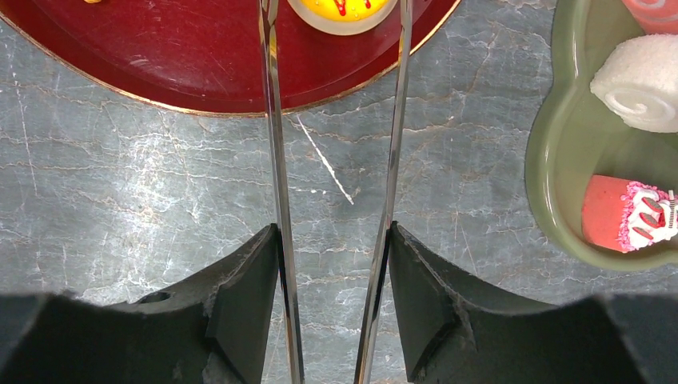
the red tray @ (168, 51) approach-axis distance ahead of gripper: 10.7 cm.
the red tray horizontal side vs hand: Left.
